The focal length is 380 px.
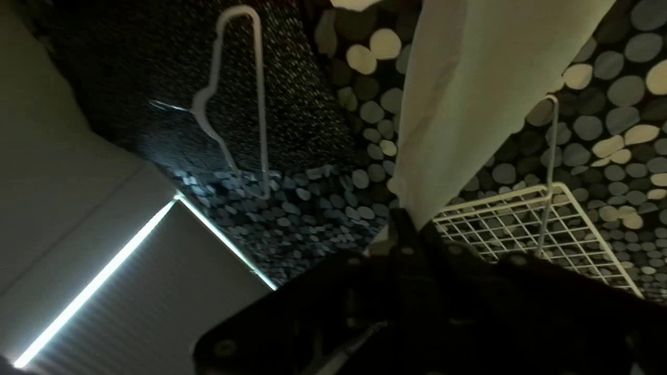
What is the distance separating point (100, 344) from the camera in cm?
98.4

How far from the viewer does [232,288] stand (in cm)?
138.4

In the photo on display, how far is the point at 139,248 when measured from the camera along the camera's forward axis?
1111 millimetres

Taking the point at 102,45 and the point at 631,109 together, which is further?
the point at 102,45

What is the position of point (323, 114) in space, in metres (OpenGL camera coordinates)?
(-0.025, 0.135, -0.702)

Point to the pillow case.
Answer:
(464, 88)

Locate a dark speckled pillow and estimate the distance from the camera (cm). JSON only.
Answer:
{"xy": [292, 103], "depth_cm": 69.1}

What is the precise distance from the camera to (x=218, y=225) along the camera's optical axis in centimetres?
133.3

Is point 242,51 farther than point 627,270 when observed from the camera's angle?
No

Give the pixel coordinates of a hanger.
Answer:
(260,93)

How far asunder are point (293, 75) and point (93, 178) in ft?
2.22

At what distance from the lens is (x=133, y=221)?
1072 millimetres

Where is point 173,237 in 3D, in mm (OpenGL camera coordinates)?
(-519, -155, -1213)

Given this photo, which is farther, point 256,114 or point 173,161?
point 173,161

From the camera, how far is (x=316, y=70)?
0.65m

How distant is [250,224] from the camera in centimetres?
123.9

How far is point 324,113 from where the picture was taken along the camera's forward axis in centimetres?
70.0

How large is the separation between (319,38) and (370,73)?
106mm

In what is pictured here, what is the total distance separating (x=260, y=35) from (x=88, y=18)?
360 millimetres

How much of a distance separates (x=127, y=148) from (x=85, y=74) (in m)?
0.21
